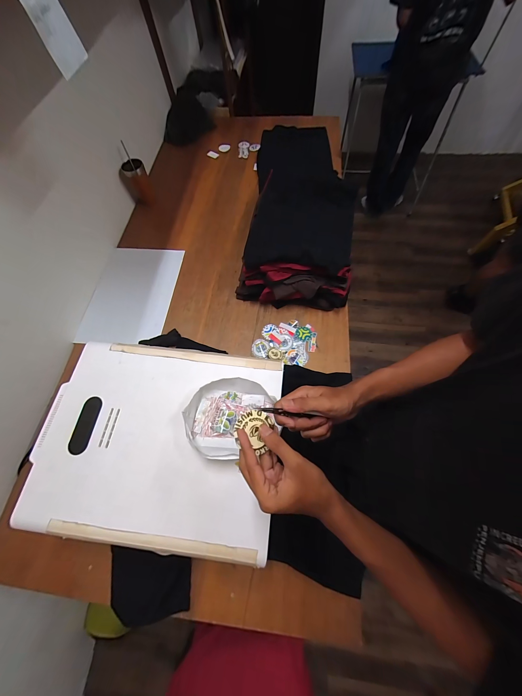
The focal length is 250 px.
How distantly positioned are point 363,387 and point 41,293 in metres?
0.976

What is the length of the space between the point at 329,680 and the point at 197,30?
3249 mm

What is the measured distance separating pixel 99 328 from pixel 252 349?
1.826 feet

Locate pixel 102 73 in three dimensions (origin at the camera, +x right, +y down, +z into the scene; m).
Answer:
(-0.589, -1.018, 0.924)

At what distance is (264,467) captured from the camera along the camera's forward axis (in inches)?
13.46

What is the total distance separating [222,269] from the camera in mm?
910

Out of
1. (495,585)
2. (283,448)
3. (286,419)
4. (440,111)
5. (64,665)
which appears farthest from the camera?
(440,111)

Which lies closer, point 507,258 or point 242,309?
point 242,309

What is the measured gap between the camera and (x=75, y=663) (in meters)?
1.099

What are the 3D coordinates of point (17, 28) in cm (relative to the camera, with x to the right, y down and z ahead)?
(-51.1, -67.0, 52.3)

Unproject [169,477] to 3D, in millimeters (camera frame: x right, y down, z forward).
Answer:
(-184, 262, 502)

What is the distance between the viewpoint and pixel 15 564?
0.596 m

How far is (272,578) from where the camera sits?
1.860 ft

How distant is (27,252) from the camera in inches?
30.02

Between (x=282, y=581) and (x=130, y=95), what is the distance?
172.8cm

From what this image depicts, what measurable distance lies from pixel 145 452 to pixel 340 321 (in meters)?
0.656

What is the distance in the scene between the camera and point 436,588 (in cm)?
27.9

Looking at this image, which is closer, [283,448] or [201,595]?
[283,448]

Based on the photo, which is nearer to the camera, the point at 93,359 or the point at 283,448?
the point at 283,448

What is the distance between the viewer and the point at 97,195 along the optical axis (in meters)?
0.922

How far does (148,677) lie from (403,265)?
2748 millimetres

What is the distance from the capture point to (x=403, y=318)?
1708 mm

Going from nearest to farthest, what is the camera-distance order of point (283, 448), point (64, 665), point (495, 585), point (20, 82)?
point (495, 585)
point (283, 448)
point (20, 82)
point (64, 665)
